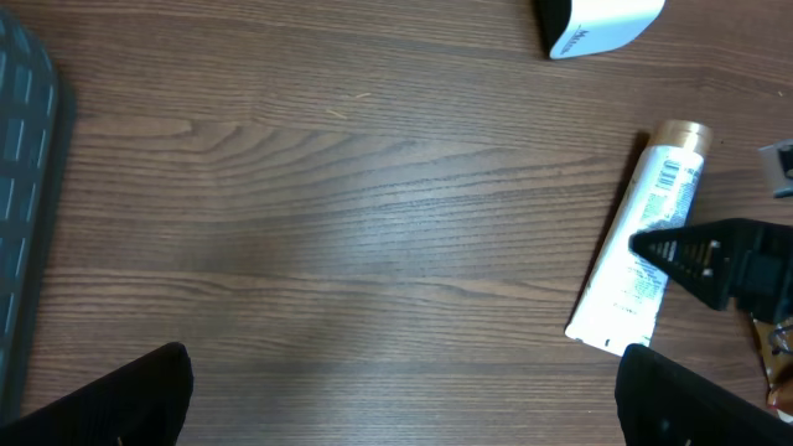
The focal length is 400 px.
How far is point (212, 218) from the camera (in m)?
0.322
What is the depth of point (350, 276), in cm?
33.7
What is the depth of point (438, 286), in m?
0.349
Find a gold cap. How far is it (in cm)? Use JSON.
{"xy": [687, 135], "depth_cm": 34.9}
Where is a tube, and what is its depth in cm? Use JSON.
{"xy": [612, 322], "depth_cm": 35.2}
